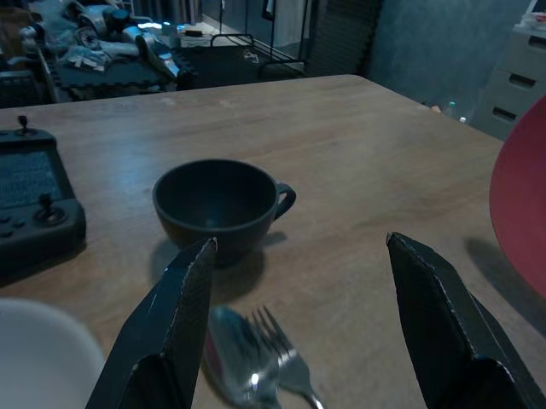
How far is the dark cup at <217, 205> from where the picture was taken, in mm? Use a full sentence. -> The dark cup at <217, 205> appears at a camera distance of 327 millimeters.
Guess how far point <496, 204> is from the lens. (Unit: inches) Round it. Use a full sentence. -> From the viewpoint of this photo, point <496, 204> is 13 inches away.
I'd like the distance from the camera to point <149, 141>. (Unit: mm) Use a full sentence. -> Along the camera's viewing axis, point <149, 141> is 487 millimeters out.
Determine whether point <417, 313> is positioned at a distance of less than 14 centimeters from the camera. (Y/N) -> Y
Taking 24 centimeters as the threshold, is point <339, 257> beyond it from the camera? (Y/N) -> Y
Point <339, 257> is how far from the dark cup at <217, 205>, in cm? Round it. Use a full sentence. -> The real-world distance between the dark cup at <217, 205> and point <339, 257> is approximately 12 centimeters.
